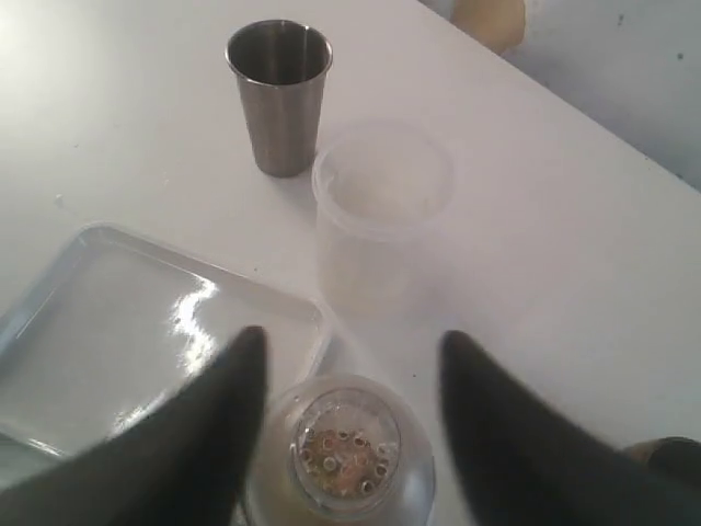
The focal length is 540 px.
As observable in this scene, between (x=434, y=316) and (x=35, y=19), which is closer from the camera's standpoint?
(x=434, y=316)

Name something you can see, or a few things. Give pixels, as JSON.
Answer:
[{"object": "clear domed strainer lid", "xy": [349, 447]}]

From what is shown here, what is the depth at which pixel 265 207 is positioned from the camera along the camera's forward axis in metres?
0.51

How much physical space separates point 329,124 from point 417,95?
0.372 ft

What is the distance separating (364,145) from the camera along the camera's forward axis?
0.40 meters

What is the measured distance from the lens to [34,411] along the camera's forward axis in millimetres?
397

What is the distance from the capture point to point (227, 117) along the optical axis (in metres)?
0.57

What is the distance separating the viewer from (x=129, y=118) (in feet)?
1.84

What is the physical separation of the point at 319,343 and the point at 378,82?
0.33m

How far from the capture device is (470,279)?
0.48m

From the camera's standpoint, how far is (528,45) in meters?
0.69

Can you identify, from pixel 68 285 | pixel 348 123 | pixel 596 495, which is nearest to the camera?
pixel 596 495

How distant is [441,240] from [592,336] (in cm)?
15.0

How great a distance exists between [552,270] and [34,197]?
47.8cm

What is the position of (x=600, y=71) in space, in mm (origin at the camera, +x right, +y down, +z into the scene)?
(297, -199, 643)

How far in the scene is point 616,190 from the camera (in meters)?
0.55

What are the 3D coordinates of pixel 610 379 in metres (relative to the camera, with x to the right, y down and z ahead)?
(0.209, 0.112, 0.436)

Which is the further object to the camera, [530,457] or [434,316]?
[434,316]
